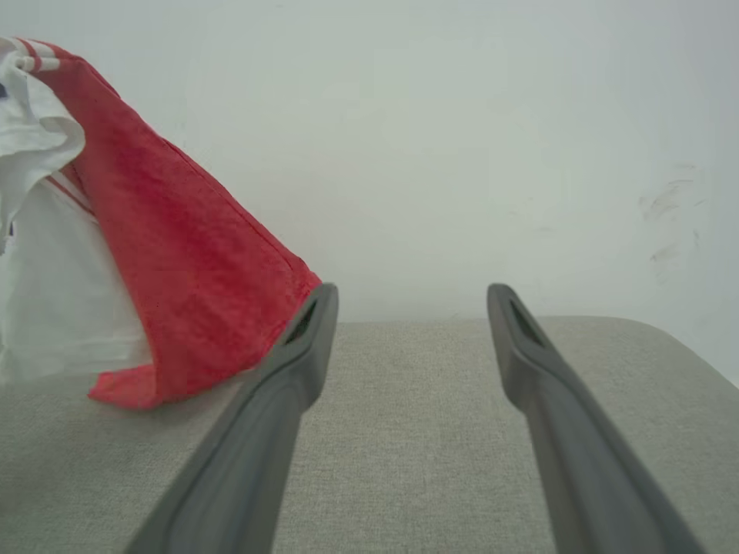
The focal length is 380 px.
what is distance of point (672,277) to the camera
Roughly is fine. Point (672,277) sits 60 cm from the camera.
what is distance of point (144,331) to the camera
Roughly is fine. Point (144,331) sits 29 cm from the camera.
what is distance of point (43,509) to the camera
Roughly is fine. Point (43,509) sits 27 cm from the camera.
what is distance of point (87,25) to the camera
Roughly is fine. Point (87,25) sits 52 cm from the camera.
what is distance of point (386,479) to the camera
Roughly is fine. Point (386,479) sits 27 cm from the camera.
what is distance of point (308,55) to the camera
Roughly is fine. Point (308,55) sits 51 cm from the camera.
